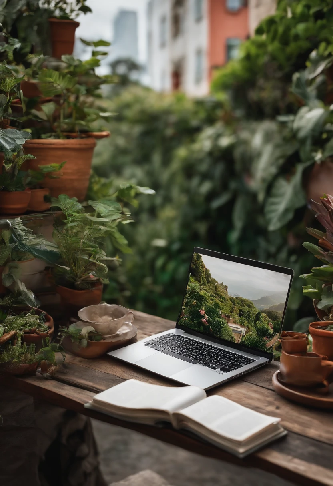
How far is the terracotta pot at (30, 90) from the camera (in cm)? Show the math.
Edge pixels: (20, 89), (39, 89)
Actual size ≈ 6.4 cm
Size in pixels = 39 − 20 = 19 px
Focal length ≈ 450 px
Depth = focal length × actual size ÷ size in pixels = 450 × 6.4 ÷ 19 = 151.6 cm
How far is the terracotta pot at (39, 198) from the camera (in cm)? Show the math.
Edge pixels: (27, 205), (50, 205)
Actual size ≈ 7.6 cm
Size in pixels = 50 − 27 = 23 px
Depth = focal length × actual size ÷ size in pixels = 450 × 7.6 ÷ 23 = 148.7 cm
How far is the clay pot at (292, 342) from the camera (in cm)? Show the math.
Edge pixels: (279, 340), (308, 340)
Actual size ≈ 6.7 cm
Size in pixels = 308 − 279 = 29 px
Depth = focal length × actual size ÷ size in pixels = 450 × 6.7 ÷ 29 = 104.0 cm
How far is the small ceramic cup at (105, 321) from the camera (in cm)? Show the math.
Edge pixels: (80, 318), (134, 314)
Actual size ≈ 16.1 cm
Size in pixels = √((134 − 80)² + (318 − 314)²) = 54 px
Depth = focal length × actual size ÷ size in pixels = 450 × 16.1 ÷ 54 = 134.2 cm
